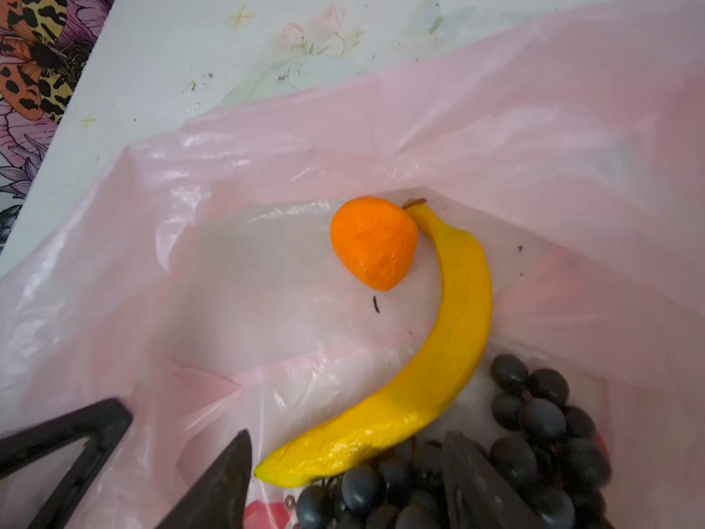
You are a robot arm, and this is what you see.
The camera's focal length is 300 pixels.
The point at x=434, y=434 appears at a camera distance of 17.0 centimetres.
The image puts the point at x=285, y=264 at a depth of 22.1 centimetres.
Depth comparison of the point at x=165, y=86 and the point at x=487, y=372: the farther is the point at x=165, y=86.
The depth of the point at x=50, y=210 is 31.1 centimetres.
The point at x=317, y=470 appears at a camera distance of 15.6 centimetres.
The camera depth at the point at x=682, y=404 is 14.6 centimetres.
